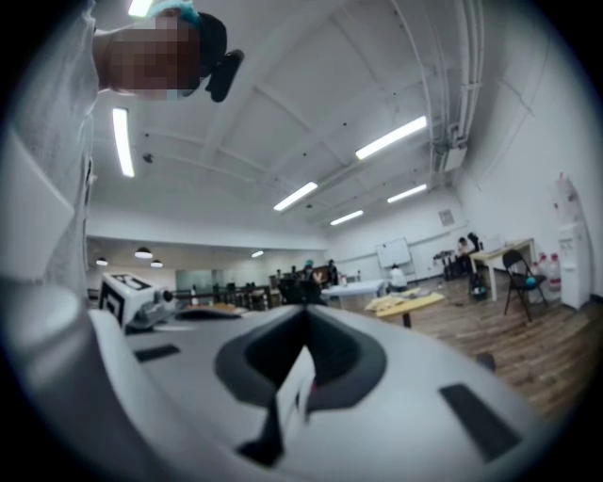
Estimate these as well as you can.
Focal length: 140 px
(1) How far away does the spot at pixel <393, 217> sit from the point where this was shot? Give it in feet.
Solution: Approximately 16.9 feet
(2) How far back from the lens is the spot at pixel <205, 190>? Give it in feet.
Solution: Approximately 11.4 feet
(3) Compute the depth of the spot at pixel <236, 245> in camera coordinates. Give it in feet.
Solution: Approximately 12.2 feet
